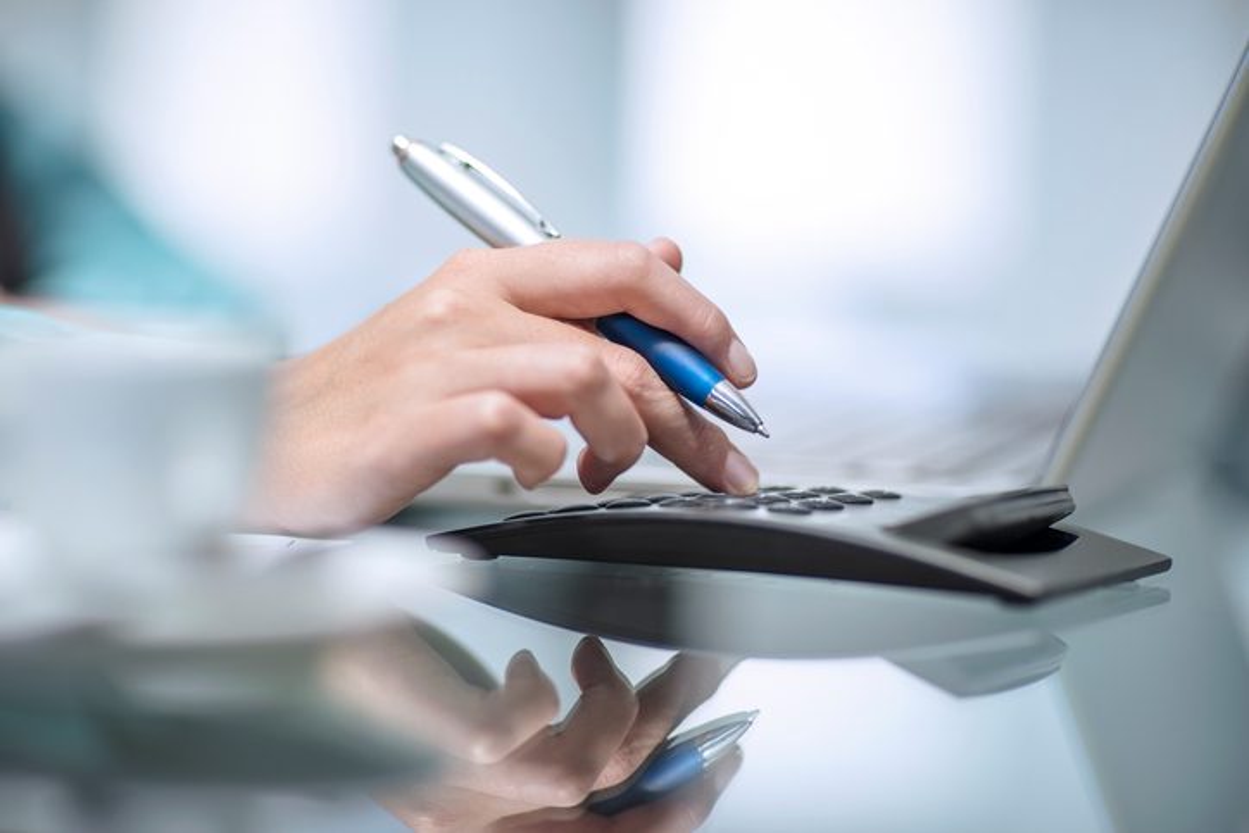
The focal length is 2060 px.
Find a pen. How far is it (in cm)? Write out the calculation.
Position in the image: (530, 226)
Opposite edges: (395, 137), (765, 433)
Size in pixels = √((765 − 395)² + (433 − 137)²) = 474 px
Actual size ≈ 12.8 cm
Distance = focal length × actual size / size in pixels = 2060 × 12.8 / 474 = 55.6 cm
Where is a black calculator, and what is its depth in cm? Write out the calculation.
Position in the image: (834, 538)
Opposite edges: (430, 538), (1170, 559)
Size in pixels = √((1170 − 430)² + (559 − 538)²) = 740 px
Actual size ≈ 15.3 cm
Distance = focal length × actual size / size in pixels = 2060 × 15.3 / 740 = 42.6 cm
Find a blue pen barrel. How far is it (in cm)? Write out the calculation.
Position in the image: (665, 356)
Opposite edges: (604, 316), (711, 387)
Size in pixels = √((711 − 604)² + (387 − 316)²) = 128 px
Actual size ≈ 3.1 cm
Distance = focal length × actual size / size in pixels = 2060 × 3.1 / 128 = 49.9 cm
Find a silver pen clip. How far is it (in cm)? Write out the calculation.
Position in the image: (497, 187)
Opposite edges: (444, 142), (561, 235)
Size in pixels = √((561 − 444)² + (235 − 142)²) = 149 px
Actual size ≈ 4.1 cm
Distance = focal length × actual size / size in pixels = 2060 × 4.1 / 149 = 56.7 cm
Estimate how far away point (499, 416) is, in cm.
44.8
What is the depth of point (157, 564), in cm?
34.4
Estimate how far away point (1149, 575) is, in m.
0.442
